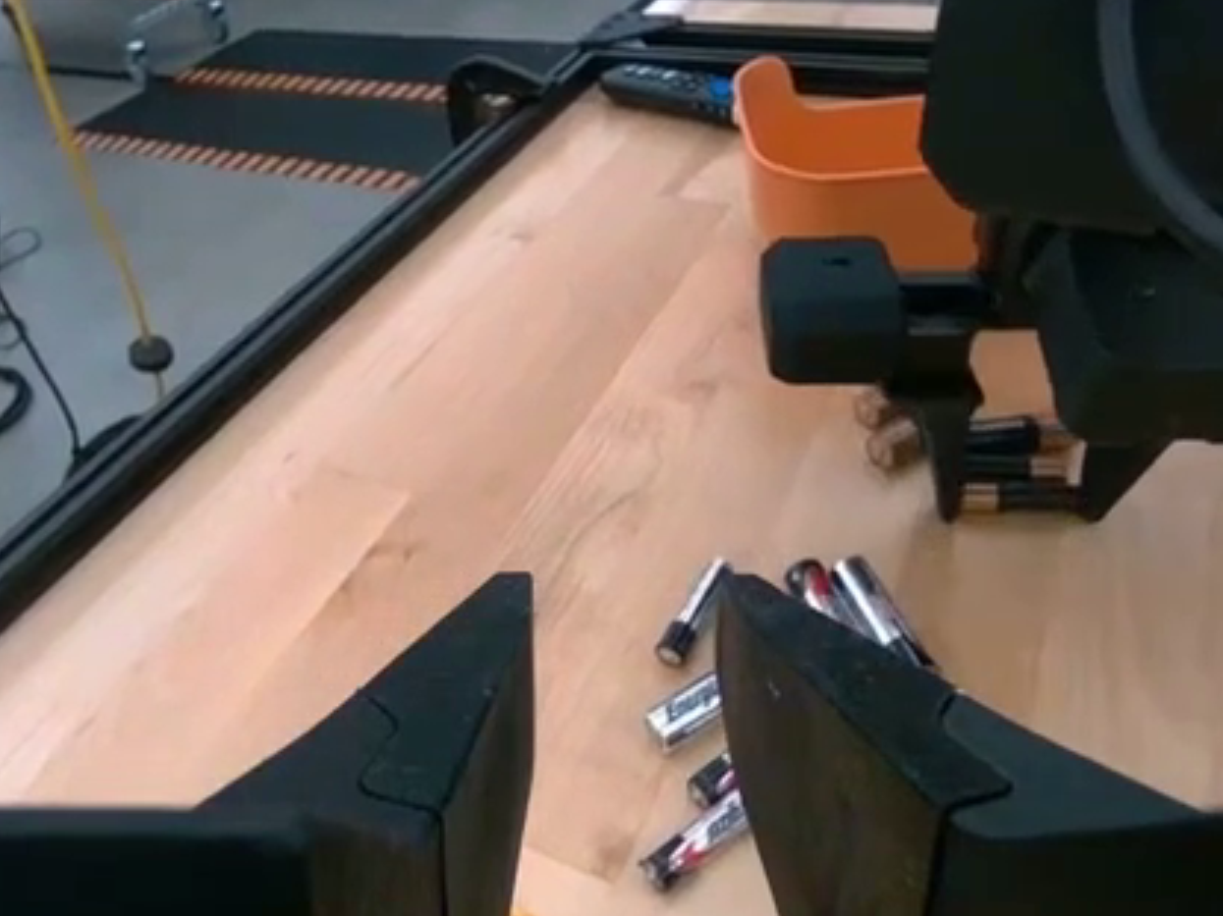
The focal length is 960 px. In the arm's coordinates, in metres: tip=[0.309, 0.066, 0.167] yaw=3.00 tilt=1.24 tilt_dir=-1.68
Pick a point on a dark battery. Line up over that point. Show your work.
Dark battery: at (694, 849)
Where the gripper would land: below the image
Error right in the image ~ 0.008 m
Error up in the image ~ 0.059 m
Image right, in the arm's axes = (cos(yaw), sin(yaw)) = (cos(3.00), sin(3.00)) = (-0.990, 0.141)
Image up, in the arm's axes = (-sin(yaw), cos(yaw)) = (-0.141, -0.990)
Move = error right * image right + error up * image up = 0.008 * (-0.990, 0.141) + 0.059 * (-0.141, -0.990) = (-0.016, -0.057) m
Target = tip + move = (0.309, 0.066) + (-0.016, -0.057) = (0.293, 0.009) m
Distance to move = sqrt((-0.016)**2 + (-0.057)**2) = 0.059 m
Already lined up (within 0.02 m)? 0.059 >= 0.02, so no
